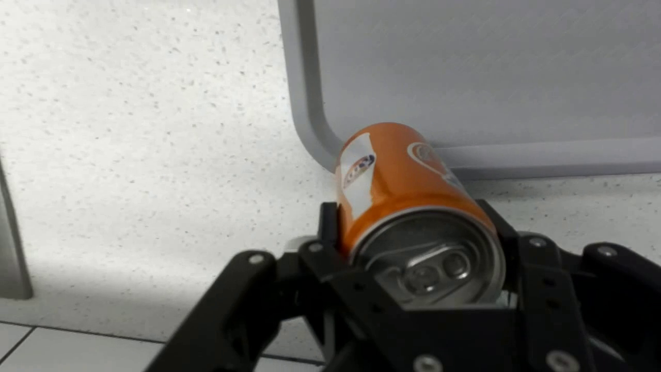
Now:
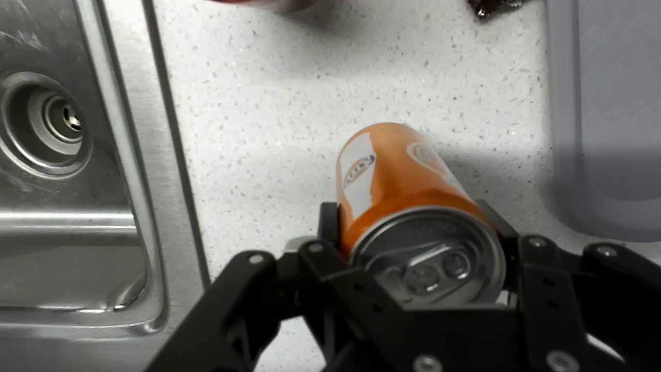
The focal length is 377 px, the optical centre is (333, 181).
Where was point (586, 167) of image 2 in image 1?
[328, 113]
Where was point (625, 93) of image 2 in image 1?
[354, 52]
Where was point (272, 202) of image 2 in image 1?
[60, 106]
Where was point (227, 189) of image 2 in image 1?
[15, 86]
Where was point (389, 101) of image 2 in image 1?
[160, 25]
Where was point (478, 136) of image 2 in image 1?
[240, 72]
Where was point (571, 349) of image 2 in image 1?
on the gripper
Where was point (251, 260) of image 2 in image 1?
on the gripper
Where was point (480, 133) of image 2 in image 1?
[241, 68]
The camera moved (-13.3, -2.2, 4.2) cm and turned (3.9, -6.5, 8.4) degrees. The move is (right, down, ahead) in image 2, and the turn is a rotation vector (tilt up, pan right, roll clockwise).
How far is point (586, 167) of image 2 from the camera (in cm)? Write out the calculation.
Same point in image 1: (328, 113)
Lens distortion: small
Without the rotation = (328, 113) rotated by (-3.9, 6.5, -8.4) degrees = (363, 137)
Disparity in x = 363 - 586 = -223 px
Pixels from centre = 363 - 333 = 30 px
Depth = (focal length × move right - pixels from centre × move ahead) / disparity = (377 × (-13.3) - 30 × 4.2) / (-223) = (-5014.1 - 126) / (-223) = -5140.1 / (-223) = 23.0 cm
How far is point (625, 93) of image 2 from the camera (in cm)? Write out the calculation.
Same point in image 1: (354, 52)
Lens distortion: small
Without the rotation = (354, 52) rotated by (-3.9, 6.5, -8.4) degrees = (379, 74)
Disparity in x = 379 - 625 = -246 px
Pixels from centre = 379 - 333 = 46 px
Depth = (focal length × move right - pixels from centre × move ahead) / disparity = (377 × (-13.3) - 46 × 4.2) / (-246) = (-5014.1 - 193.2) / (-246) = -5207.3 / (-246) = 21.2 cm
